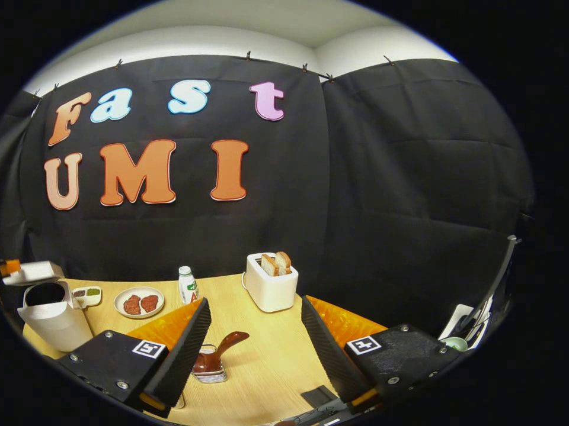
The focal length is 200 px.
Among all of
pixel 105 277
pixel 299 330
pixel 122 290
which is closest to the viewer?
pixel 299 330

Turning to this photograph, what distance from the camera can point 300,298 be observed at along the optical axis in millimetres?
624

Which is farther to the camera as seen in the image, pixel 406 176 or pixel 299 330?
pixel 406 176

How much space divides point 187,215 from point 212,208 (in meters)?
0.117

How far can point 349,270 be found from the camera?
896mm

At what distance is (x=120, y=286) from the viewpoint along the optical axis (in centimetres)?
52.5

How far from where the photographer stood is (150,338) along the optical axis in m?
0.062

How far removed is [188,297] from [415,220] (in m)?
0.883

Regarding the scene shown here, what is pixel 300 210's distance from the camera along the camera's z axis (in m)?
0.999

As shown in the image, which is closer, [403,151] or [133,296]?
[133,296]

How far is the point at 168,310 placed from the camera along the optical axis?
18.67 inches

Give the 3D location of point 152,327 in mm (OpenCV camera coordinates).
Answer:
(-76, 80, 74)

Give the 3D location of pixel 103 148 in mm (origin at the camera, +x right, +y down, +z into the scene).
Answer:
(-757, -338, 490)

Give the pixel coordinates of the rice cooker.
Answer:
(49, 316)

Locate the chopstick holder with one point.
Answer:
(209, 370)

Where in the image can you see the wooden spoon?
(220, 349)

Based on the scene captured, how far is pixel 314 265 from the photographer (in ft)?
3.617

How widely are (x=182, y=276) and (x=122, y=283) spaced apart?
439 mm

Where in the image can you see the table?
[262,367]

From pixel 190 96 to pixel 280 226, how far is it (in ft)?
2.815

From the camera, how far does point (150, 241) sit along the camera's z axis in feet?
2.225
